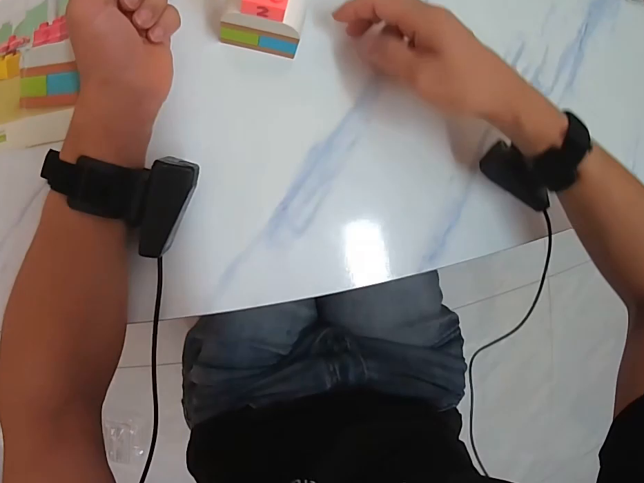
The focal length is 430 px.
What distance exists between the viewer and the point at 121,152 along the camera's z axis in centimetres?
25.0

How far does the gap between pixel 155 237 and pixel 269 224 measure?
90 mm

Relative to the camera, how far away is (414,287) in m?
0.457

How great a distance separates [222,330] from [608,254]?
1.261 ft

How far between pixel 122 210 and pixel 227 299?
10.7 centimetres

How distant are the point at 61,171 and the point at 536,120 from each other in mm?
322

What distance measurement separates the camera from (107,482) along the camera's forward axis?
23.2 centimetres

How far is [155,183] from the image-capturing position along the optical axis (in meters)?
0.266

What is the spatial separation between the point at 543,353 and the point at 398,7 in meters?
1.288

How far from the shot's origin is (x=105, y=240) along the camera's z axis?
0.836ft

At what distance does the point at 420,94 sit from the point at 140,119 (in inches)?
7.49

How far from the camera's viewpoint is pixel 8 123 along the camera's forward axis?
11.11 inches

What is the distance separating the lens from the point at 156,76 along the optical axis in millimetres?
259

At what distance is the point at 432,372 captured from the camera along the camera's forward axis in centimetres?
45.6

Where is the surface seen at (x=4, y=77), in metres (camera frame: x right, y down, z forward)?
(-0.278, -0.137, 0.276)

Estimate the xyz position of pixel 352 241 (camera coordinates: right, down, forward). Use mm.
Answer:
(24, 0, 340)

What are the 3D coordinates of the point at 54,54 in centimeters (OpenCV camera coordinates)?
(-22.8, -15.5, 28.5)

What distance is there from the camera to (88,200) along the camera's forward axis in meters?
0.241
